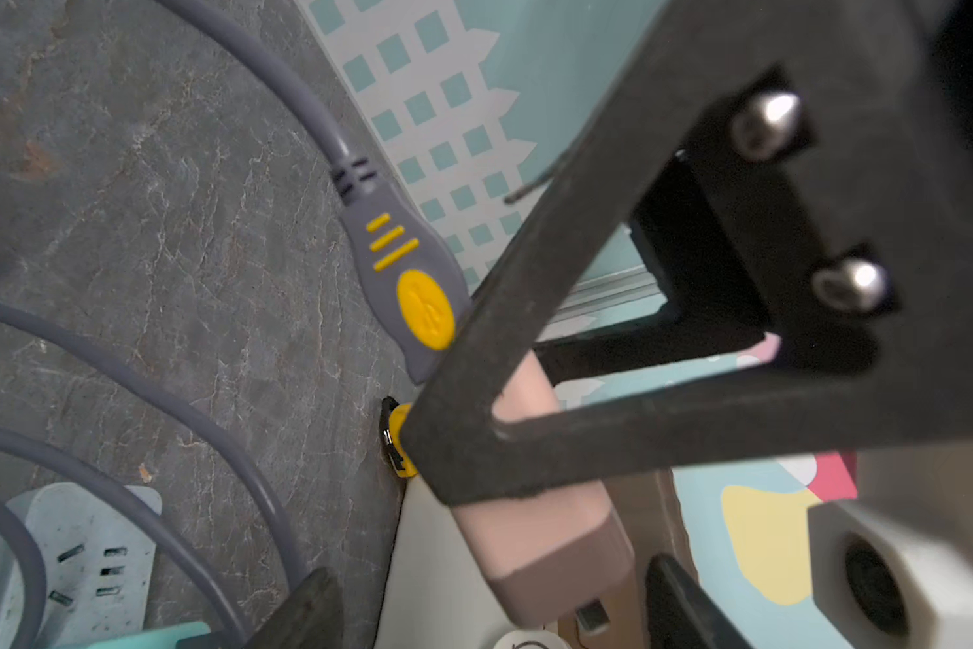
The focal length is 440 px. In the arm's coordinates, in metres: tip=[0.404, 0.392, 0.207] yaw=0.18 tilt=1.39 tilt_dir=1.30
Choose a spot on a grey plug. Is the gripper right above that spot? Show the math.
Grey plug: at (405, 268)
Where the gripper would land: (488, 601)
Offset right in the image ≈ -0.053 m
Offset up in the image ≈ 0.041 m
Image right, in the arm's axes = (cos(yaw), sin(yaw)) = (cos(0.18), sin(0.18)) = (0.984, 0.179)
Image up, in the arm's axes = (-sin(yaw), cos(yaw)) = (-0.179, 0.984)
Move = offset right × image right + offset up × image up = -0.053 × (0.984, 0.179) + 0.041 × (-0.179, 0.984) = (-0.059, 0.031) m
New position = tip + move = (0.404, 0.392) + (-0.059, 0.031) = (0.345, 0.423) m
Distance to move = √((-0.059)² + 0.031²) = 0.067 m
Lined up (within 0.02 m)? 0.067 ≥ 0.02, so no
